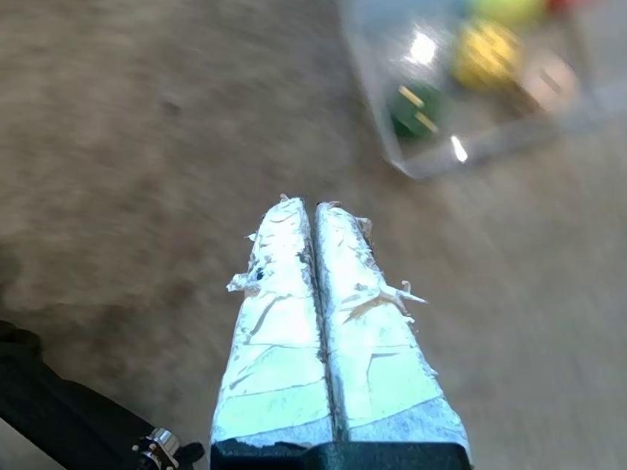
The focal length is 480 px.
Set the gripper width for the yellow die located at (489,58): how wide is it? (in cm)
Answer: Approx. 7 centimeters.
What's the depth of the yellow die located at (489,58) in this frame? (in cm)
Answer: Approx. 50 centimeters.
